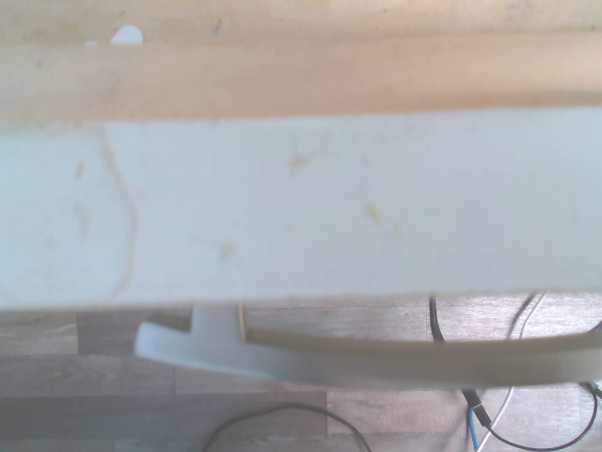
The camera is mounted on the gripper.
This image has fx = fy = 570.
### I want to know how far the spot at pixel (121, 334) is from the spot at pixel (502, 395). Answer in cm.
60.7

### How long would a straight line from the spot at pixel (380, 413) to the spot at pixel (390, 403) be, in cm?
2.3

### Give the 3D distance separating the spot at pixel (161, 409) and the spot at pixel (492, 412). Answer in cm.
52.1

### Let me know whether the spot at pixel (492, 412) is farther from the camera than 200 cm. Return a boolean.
false

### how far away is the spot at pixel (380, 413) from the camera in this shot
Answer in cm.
90.9

